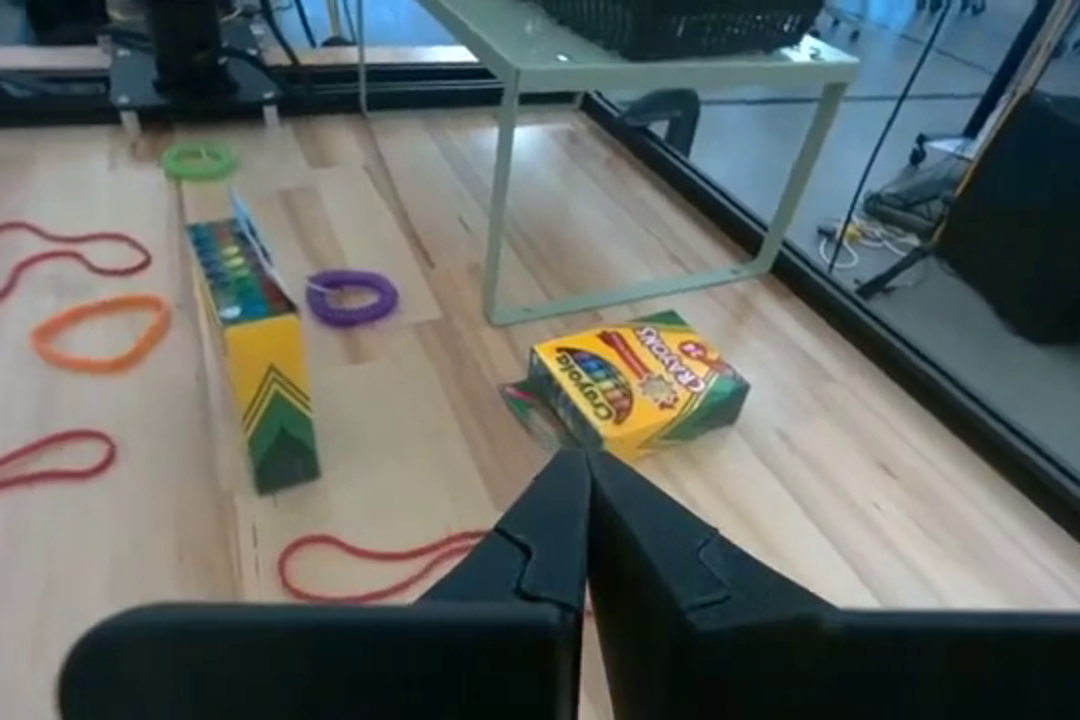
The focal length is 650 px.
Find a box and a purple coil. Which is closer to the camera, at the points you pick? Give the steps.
Box: pixel (639, 387), depth ≈ 33.4 cm
Purple coil: pixel (331, 281), depth ≈ 39.8 cm
Comparison: 33.4 < 39.8
Closer to the camera: box
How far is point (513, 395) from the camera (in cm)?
35.4
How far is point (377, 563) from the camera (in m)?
0.271
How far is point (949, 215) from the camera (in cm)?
214.6
